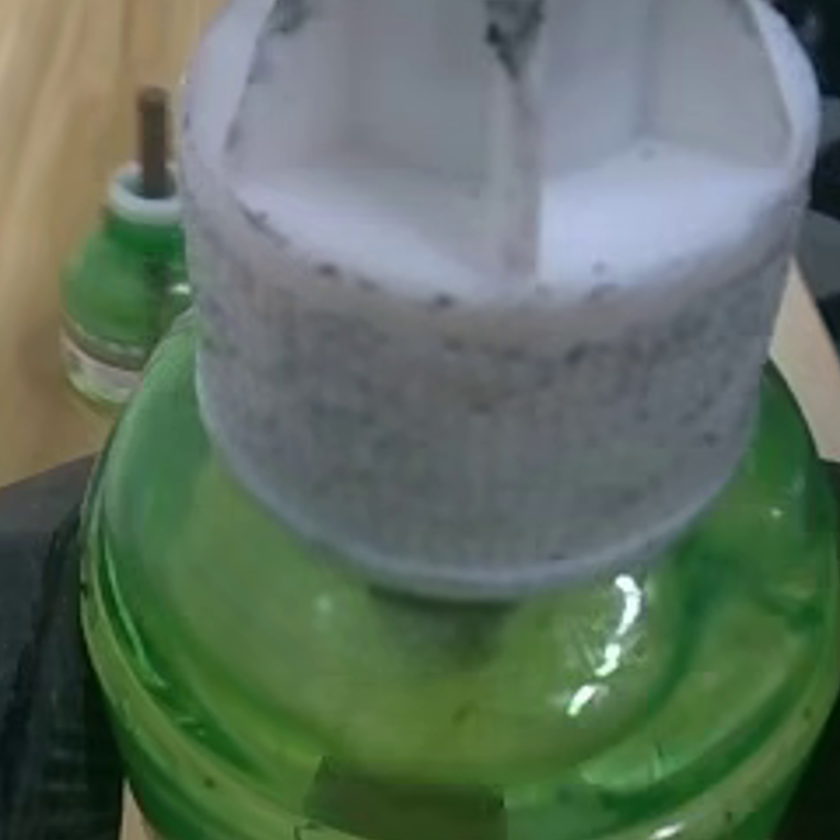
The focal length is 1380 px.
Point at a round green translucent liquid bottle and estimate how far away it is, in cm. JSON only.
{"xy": [456, 820], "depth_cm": 6.3}
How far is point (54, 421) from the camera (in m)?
0.32
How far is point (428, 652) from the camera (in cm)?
6.1
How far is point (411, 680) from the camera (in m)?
0.06
